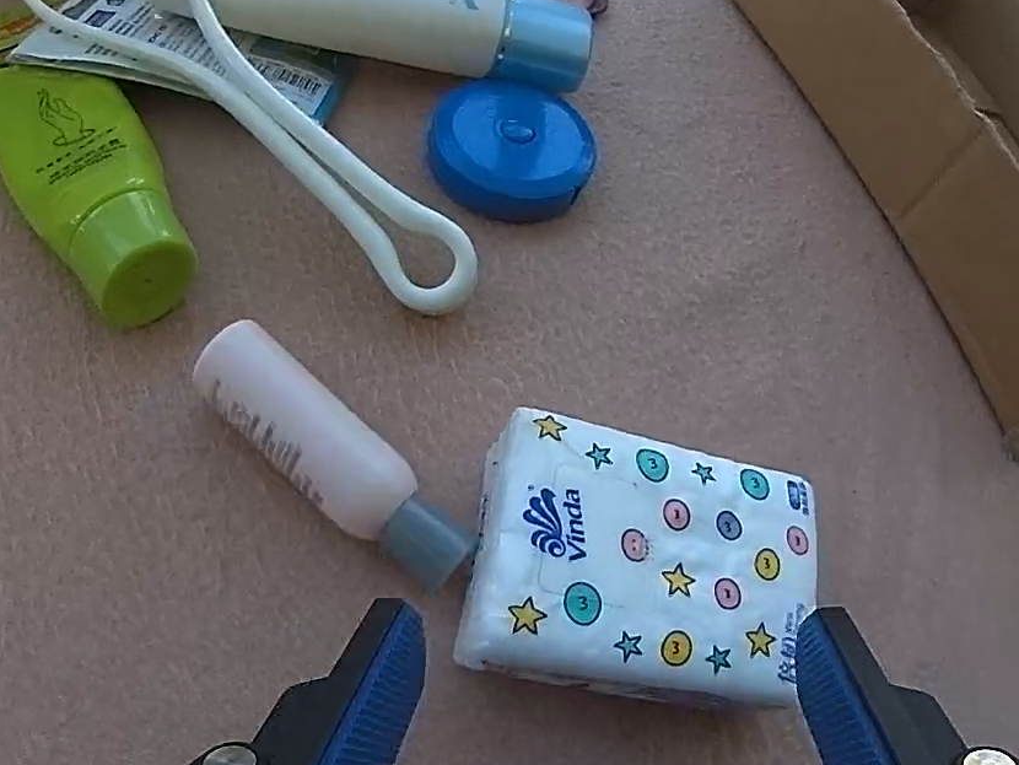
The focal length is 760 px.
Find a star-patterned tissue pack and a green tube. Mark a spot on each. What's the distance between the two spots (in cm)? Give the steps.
Star-patterned tissue pack: pixel (645, 572), depth ~ 14.7 cm
Green tube: pixel (74, 155), depth ~ 15.1 cm
Offset across the image ~ 17.5 cm
Depth offset = 15.1 - 14.7 = 0.4 cm
Total distance = sqrt(offset across the image**2 + depth offset**2) = sqrt(17.5**2 + 0.4**2) = 17.5 cm
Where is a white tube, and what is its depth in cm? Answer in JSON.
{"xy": [375, 1], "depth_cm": 19.2}
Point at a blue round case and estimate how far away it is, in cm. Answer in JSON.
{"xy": [512, 149], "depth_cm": 20.5}
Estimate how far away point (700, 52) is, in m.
0.281
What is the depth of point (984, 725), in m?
0.195
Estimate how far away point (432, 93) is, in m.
0.221
